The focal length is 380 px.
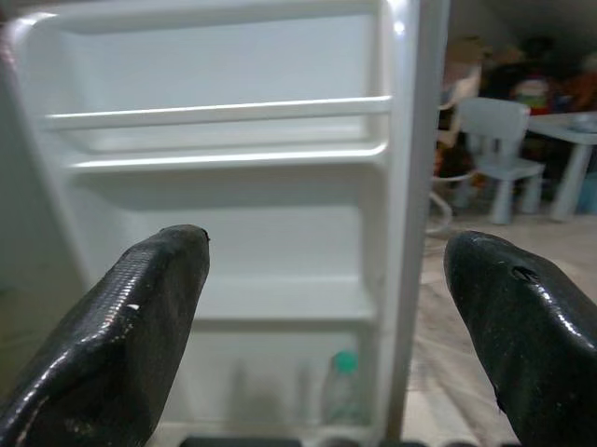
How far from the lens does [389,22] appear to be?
0.34m

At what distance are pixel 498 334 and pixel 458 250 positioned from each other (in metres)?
0.03

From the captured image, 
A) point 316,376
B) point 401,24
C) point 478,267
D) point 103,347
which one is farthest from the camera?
point 316,376

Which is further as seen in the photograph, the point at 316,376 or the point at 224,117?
the point at 316,376

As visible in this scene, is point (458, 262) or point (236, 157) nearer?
point (458, 262)

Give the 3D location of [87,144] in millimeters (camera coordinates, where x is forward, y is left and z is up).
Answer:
(433, 245, 91)

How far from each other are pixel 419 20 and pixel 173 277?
14.03 inches

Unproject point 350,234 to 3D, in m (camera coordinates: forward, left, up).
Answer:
(0.478, -0.062, -0.013)

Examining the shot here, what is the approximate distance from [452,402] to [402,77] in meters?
0.90

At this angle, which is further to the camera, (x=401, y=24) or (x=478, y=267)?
(x=401, y=24)

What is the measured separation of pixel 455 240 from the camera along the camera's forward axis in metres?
0.10

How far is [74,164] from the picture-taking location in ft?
1.40

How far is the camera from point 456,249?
9.9cm

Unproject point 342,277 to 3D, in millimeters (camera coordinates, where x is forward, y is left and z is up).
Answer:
(513, -56, -72)

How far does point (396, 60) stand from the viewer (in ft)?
1.13

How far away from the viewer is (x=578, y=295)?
67 mm

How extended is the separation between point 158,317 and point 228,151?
14.27 inches

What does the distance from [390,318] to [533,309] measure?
1.304 ft

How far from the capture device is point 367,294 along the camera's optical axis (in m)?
0.50

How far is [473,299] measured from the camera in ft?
0.28

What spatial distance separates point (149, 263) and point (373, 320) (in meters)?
0.45

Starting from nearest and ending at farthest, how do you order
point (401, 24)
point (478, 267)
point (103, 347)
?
point (103, 347)
point (478, 267)
point (401, 24)

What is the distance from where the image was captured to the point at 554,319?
0.06m
